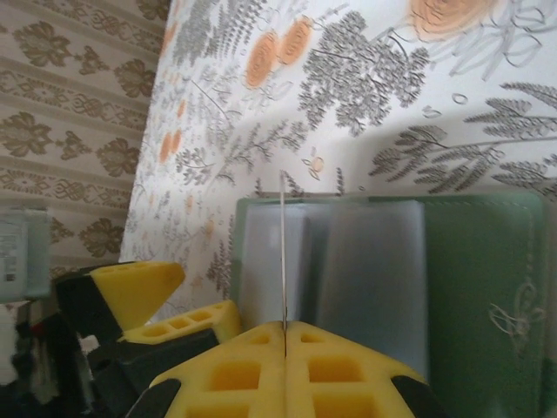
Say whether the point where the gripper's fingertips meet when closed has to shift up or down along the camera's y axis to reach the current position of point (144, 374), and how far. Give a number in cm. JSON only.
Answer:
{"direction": "down", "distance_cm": 2.9}

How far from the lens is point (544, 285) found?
8.7cm

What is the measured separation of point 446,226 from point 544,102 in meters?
0.04

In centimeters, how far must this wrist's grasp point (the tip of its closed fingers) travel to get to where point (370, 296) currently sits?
4.1

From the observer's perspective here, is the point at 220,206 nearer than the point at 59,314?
No

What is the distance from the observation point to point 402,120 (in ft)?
0.44

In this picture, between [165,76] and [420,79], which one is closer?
[420,79]

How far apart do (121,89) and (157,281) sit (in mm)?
455

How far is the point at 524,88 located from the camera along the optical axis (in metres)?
0.10

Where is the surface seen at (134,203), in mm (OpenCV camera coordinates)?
(-218, -8, 504)

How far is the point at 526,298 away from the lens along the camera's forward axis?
89mm

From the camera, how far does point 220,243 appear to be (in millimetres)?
246

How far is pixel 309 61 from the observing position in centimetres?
19.2

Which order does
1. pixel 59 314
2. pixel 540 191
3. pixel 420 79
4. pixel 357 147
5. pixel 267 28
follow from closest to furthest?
pixel 540 191
pixel 420 79
pixel 357 147
pixel 59 314
pixel 267 28

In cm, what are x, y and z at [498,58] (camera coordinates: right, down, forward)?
(6.9, -4.8, 10.6)

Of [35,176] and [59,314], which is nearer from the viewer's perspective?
[59,314]

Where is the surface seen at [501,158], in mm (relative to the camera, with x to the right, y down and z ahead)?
(66, -15, 101)

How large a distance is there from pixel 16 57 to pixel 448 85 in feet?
2.01

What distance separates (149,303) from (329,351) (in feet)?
0.69

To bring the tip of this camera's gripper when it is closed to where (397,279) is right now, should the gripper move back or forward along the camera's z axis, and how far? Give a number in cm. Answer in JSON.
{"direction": "forward", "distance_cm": 2.0}

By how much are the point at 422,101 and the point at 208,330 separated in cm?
13.0

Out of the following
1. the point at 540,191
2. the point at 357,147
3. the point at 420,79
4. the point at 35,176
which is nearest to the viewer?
the point at 540,191

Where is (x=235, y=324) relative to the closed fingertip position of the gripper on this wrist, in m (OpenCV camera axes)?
(-0.024, 0.023, 0.079)

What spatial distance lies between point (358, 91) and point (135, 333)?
0.483 ft

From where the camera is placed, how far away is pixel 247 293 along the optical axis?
18.2 centimetres

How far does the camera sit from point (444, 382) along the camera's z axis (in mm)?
101

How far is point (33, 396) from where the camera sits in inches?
5.31
